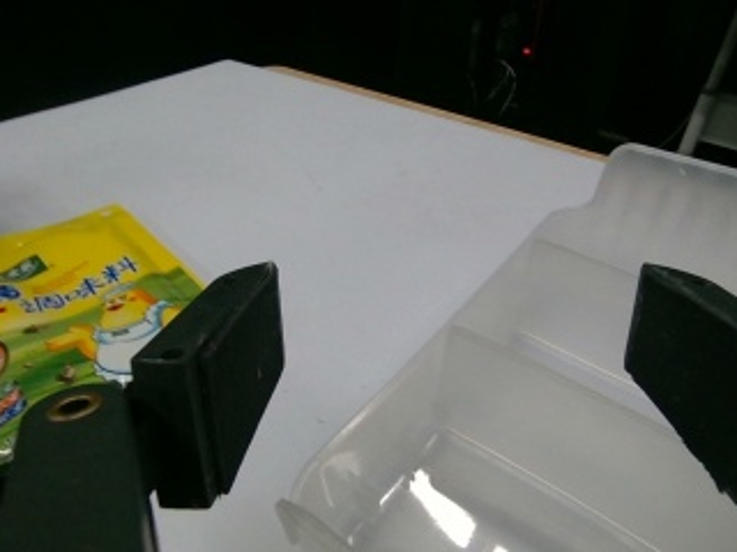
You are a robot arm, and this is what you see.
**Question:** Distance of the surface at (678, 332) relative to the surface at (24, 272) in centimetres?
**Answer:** 34.2 cm

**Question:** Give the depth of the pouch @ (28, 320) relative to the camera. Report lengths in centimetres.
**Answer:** 27.3 cm

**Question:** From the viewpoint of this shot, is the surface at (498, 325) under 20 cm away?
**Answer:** no

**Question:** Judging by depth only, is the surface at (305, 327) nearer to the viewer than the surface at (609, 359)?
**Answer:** no

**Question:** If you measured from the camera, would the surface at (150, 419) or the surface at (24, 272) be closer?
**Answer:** the surface at (150, 419)

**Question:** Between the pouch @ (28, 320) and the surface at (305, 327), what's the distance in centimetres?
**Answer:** 14.1 cm

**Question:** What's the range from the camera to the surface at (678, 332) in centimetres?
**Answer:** 8.2 cm

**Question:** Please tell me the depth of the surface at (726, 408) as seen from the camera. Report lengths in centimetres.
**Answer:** 7.0 cm

